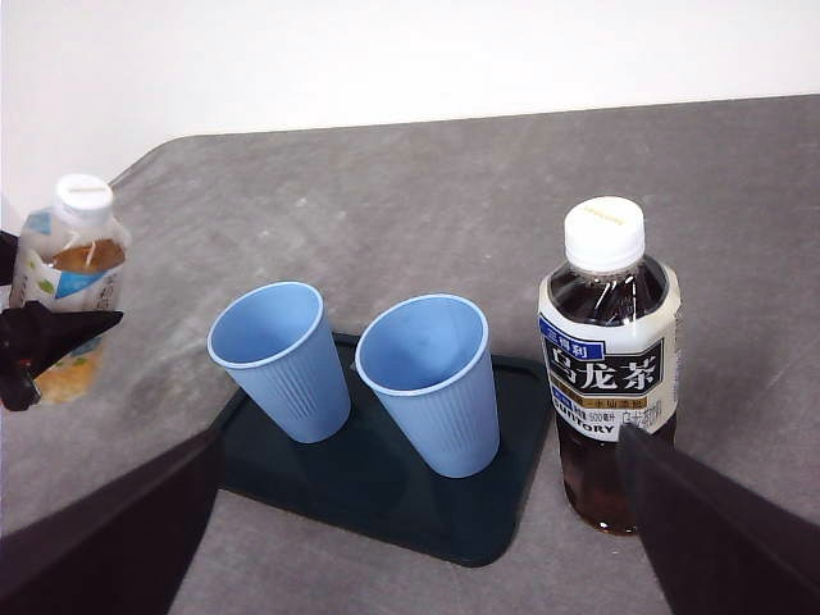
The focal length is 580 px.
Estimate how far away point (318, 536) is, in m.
0.382
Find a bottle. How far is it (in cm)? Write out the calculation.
Location: (610, 301)
Edges: (546, 365), (679, 365)
Apparent span = 679 − 546 = 133 px
Actual span ≈ 5.6 cm
Depth = focal length × actual span ÷ apparent span = 580 × 5.6 ÷ 133 = 24.4 cm
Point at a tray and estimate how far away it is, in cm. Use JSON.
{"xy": [363, 481], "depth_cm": 39.8}
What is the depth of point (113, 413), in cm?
52.1
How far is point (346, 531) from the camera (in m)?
0.379
